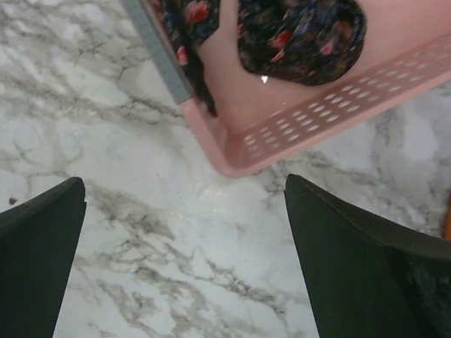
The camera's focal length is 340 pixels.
fingertip advance needed to reach the strip at (194, 11): 17.9 centimetres
the pink basket at (334, 114) forward distance from tips along the gripper's pointing direction: 8.6 centimetres
